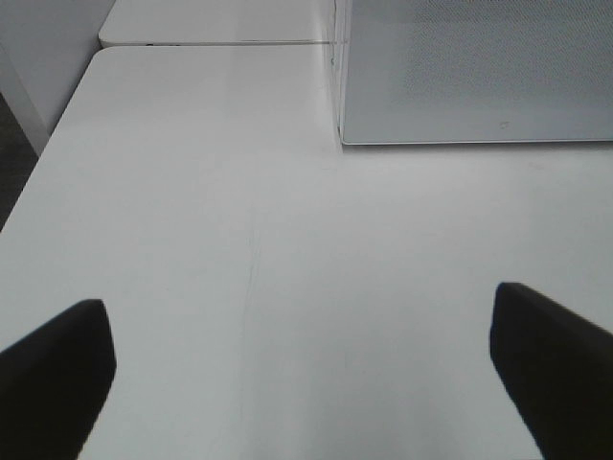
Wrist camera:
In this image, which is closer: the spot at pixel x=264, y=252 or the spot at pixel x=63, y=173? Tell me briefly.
The spot at pixel x=264, y=252, by the look of it.

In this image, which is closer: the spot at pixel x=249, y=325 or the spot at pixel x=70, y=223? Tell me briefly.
The spot at pixel x=249, y=325, by the look of it.

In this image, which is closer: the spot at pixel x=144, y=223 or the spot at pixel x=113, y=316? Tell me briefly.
The spot at pixel x=113, y=316, by the look of it.

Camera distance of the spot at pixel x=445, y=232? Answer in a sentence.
The camera is 47.4 centimeters from the spot at pixel x=445, y=232.

